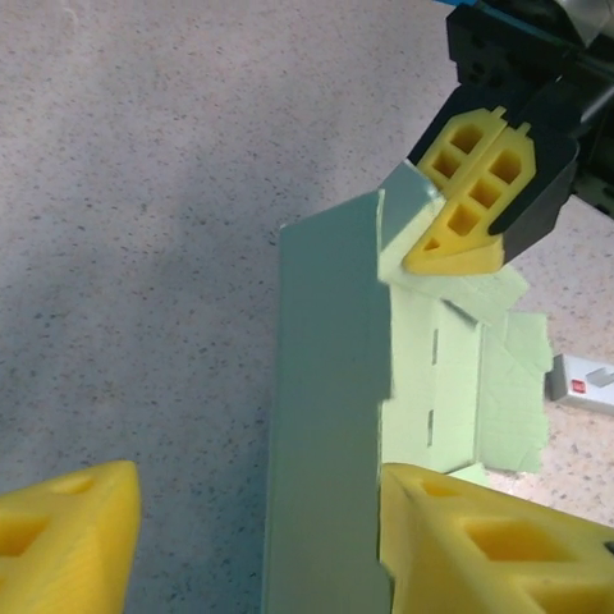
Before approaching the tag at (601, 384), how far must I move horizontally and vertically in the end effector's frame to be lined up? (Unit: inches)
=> Move 8.9 in right and 4.7 in down.
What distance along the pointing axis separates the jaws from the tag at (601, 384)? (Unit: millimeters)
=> Estimated 202 mm.
